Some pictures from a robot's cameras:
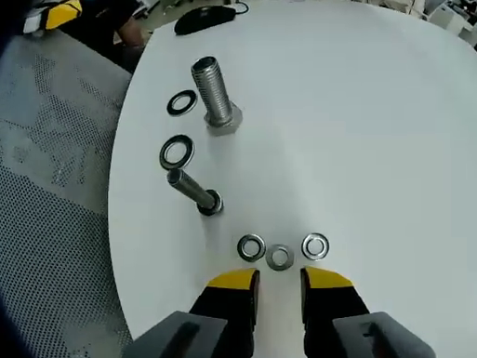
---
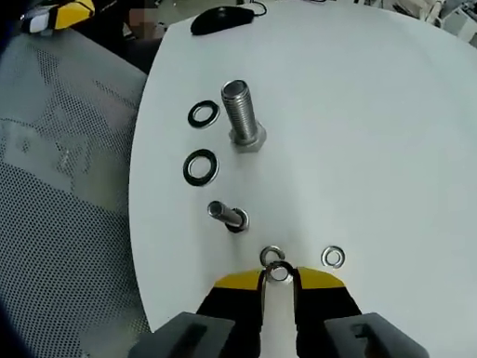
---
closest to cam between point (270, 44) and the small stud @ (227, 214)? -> small stud @ (227, 214)
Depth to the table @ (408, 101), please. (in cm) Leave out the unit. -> 16.2
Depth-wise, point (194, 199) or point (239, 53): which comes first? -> point (194, 199)
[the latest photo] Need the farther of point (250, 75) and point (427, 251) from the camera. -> point (250, 75)
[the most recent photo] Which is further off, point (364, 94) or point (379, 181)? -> point (364, 94)
